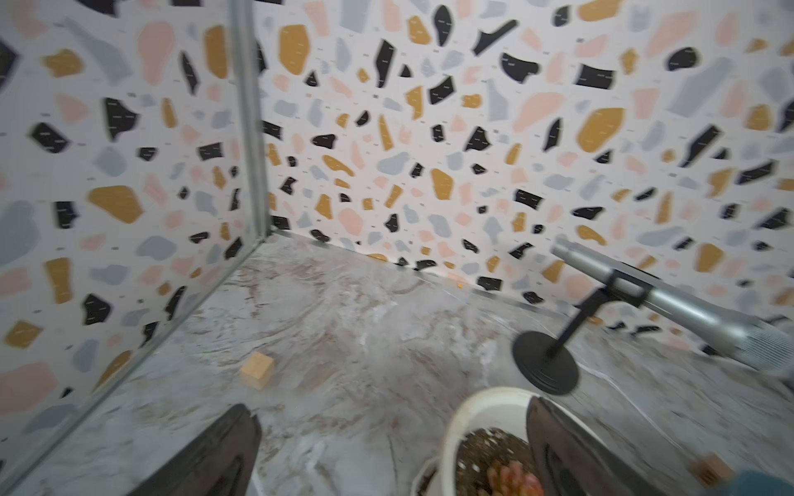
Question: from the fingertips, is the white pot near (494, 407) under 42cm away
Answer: Yes

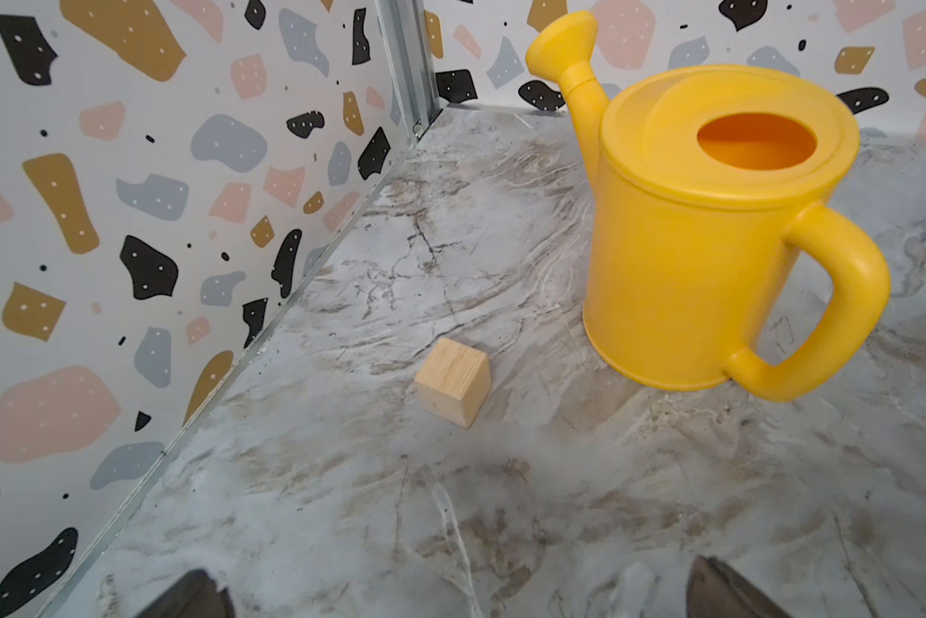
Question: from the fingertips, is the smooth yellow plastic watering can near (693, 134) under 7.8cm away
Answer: No

